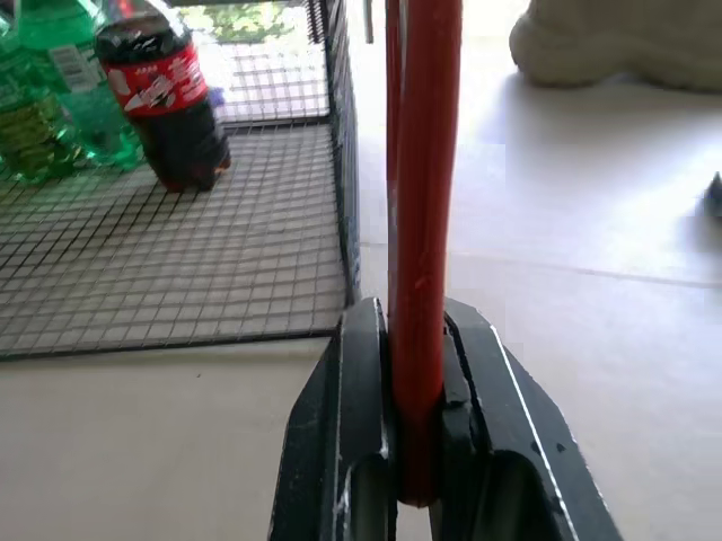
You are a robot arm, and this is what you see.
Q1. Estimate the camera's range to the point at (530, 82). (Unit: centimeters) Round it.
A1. 43 centimeters

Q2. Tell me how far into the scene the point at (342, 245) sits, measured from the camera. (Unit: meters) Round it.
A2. 0.26 meters

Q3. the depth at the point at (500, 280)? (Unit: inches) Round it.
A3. 10 inches

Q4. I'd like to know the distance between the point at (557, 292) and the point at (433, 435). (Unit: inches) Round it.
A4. 8 inches

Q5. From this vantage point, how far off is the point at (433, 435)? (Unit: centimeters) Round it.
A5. 6 centimeters

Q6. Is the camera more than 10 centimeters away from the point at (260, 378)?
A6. Yes

